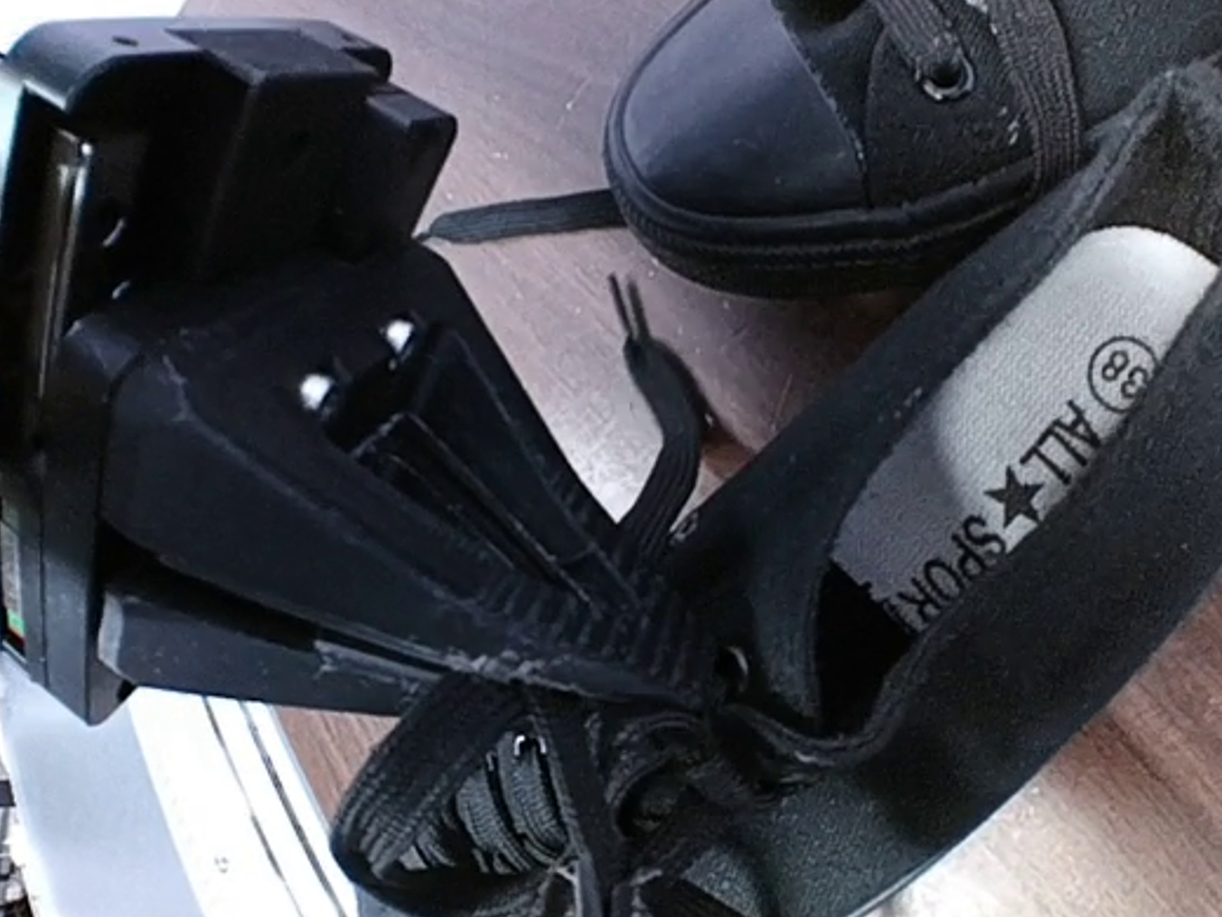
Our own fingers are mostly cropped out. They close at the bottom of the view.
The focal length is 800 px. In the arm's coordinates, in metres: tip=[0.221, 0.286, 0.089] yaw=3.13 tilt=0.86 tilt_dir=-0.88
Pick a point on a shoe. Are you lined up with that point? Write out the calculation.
Shoe: at (924, 586)
Spot straight below the gripper: (702, 847)
Offset right in the picture ≈ 0.027 m
Offset up in the picture ≈ 0.039 m
Picture right, in the arm's axes = (cos(yaw), sin(yaw)) = (cos(3.13), sin(3.13)) = (-1.000, 0.012)
Picture up, in the arm's axes = (-sin(yaw), cos(yaw)) = (-0.012, -1.000)
Move = offset right · picture right + offset up · picture up = 0.027 · (-1.000, 0.012) + 0.039 · (-0.012, -1.000) = (-0.027, -0.039) m
Target = tip + move = (0.221, 0.286) + (-0.027, -0.039) = (0.194, 0.247) m
Length of the move = √((-0.027)² + (-0.039)²) = 0.047 m
Lined up (within 0.02 m)? 0.047 ≥ 0.02, so no
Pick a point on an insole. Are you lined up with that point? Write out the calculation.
Insole: at (1014, 431)
Spot straight below the gripper: (702, 847)
Offset right in the picture ≈ 0.045 m
Offset up in the picture ≈ 0.064 m
Picture right, in the arm's axes = (cos(yaw), sin(yaw)) = (cos(3.13), sin(3.13)) = (-1.000, 0.012)
Picture up, in the arm's axes = (-sin(yaw), cos(yaw)) = (-0.012, -1.000)
Move = offset right · picture right + offset up · picture up = 0.045 · (-1.000, 0.012) + 0.064 · (-0.012, -1.000) = (-0.046, -0.063) m
Target = tip + move = (0.221, 0.286) + (-0.046, -0.063) = (0.175, 0.223) m
Length of the move = √((-0.046)² + (-0.063)²) = 0.078 m
Lined up (within 0.02 m)? 0.078 ≥ 0.02, so no
